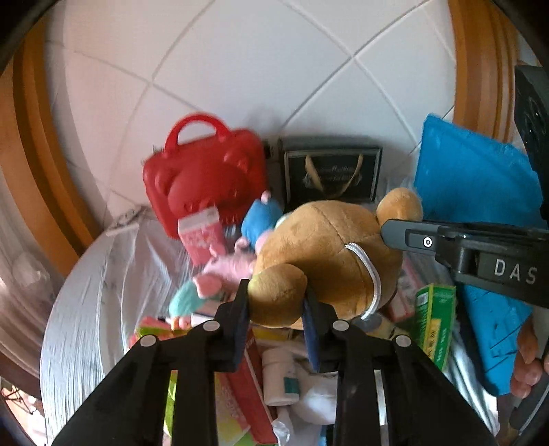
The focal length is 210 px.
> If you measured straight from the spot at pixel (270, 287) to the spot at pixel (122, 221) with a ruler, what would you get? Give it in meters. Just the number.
0.728
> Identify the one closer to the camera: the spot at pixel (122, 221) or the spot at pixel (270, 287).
spot at pixel (270, 287)
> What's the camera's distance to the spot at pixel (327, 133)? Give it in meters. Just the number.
0.581
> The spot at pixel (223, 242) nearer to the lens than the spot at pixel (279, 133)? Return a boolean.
true
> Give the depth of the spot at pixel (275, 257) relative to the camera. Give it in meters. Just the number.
0.136
